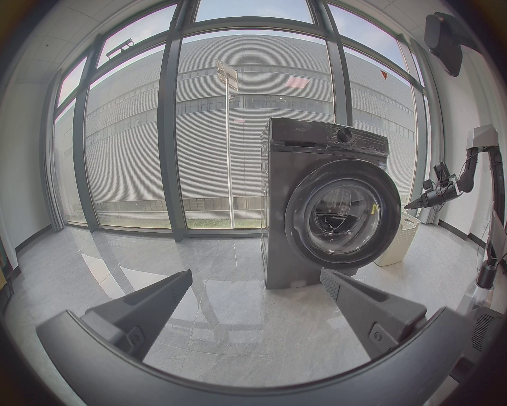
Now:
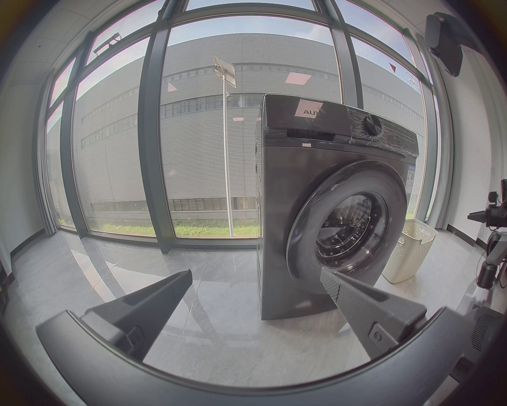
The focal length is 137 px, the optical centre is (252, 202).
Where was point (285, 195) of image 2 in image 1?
[284, 183]
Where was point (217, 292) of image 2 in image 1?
[227, 270]
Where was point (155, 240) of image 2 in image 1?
[168, 231]
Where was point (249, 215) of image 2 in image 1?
[254, 207]
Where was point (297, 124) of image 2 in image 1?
[292, 137]
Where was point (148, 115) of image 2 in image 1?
[167, 119]
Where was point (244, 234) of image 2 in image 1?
[250, 224]
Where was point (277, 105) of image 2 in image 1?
[279, 124]
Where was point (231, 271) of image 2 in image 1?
[238, 255]
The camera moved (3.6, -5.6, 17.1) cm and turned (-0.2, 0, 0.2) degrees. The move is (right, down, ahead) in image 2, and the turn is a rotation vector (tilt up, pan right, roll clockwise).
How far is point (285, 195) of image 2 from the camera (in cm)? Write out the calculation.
Match in image 1: (284, 183)
Lens distortion: small
With the camera's turn undone = (284, 183) rotated by (0.2, 0, -0.2) degrees = (284, 182)
Parallax in y = 182 − 195 = -13 px
Pixels from centre = 182 − 202 = -20 px
Depth = (focal length × move down − pixels from centre × move ahead) / parallax = (137 × (-5.6) − (-20) × 17.1) / (-13) = (-767.2 − (-342)) / (-13) = -425.2 / (-13) = 32.7 cm
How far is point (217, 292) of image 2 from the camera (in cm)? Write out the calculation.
Match in image 1: (227, 270)
Lens distortion: too large to triangulate
Depth ≈ 67.6 cm
